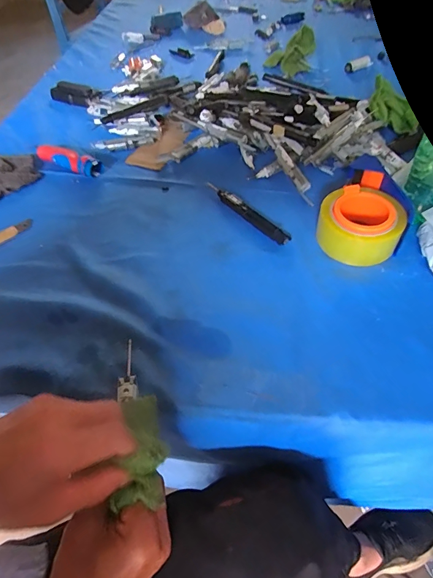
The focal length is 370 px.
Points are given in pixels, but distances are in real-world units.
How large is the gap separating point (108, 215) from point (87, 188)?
0.263ft

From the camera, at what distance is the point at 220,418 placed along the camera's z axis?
368mm

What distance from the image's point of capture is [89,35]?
102.3 cm

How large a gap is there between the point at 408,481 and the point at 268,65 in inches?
33.25

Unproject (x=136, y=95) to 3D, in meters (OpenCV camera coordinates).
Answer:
(-0.160, -0.387, 0.750)

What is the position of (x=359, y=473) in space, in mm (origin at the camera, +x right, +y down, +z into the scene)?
(179, 232, 471)

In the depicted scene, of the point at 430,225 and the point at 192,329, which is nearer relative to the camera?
the point at 192,329

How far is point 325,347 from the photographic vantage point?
406 mm

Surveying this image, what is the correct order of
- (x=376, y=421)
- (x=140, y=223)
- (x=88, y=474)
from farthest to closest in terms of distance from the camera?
(x=140, y=223) → (x=376, y=421) → (x=88, y=474)

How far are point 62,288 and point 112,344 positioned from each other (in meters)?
0.107

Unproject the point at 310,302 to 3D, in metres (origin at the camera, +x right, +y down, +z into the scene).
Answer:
(0.111, 0.016, 0.442)

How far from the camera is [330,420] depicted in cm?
35.8

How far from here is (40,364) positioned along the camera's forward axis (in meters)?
0.396

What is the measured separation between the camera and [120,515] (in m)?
0.285

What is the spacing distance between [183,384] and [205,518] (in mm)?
119

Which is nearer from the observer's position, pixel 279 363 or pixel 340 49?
pixel 279 363

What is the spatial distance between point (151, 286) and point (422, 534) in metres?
0.640

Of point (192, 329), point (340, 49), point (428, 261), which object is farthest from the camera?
point (340, 49)

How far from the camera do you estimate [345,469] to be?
0.466 m

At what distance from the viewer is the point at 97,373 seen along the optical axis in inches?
15.41

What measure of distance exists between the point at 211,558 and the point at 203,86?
2.610ft

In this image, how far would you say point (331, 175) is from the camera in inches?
23.75

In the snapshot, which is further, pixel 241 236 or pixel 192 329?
pixel 241 236
